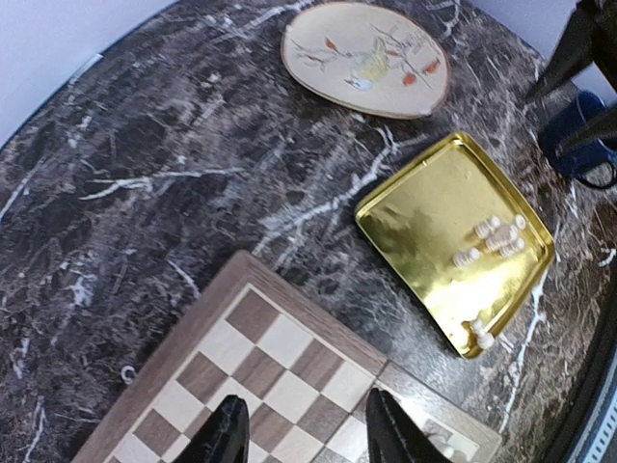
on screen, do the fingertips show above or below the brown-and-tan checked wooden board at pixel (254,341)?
Below

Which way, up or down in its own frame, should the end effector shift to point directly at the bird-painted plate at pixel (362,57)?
Up

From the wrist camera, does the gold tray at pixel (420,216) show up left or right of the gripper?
Right

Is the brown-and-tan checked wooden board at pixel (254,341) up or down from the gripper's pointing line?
Down

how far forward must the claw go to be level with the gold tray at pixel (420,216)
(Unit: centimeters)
Around 21.4 cm

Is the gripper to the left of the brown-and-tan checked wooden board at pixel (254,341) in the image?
No

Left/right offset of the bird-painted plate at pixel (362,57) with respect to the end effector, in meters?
Right by 0.068 m

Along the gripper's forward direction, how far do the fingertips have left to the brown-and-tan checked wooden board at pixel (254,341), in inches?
Around 4.6 in

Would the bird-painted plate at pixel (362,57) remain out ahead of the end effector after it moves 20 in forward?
No

